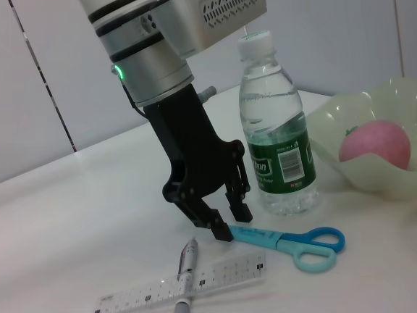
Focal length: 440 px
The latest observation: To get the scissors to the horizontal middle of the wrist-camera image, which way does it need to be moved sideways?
Left.
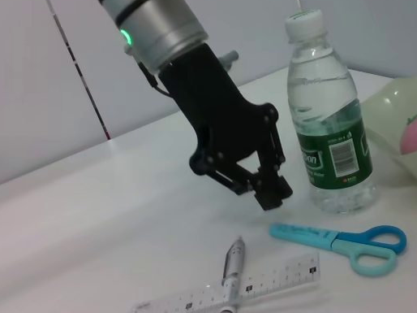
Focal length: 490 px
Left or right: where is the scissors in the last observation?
Right.
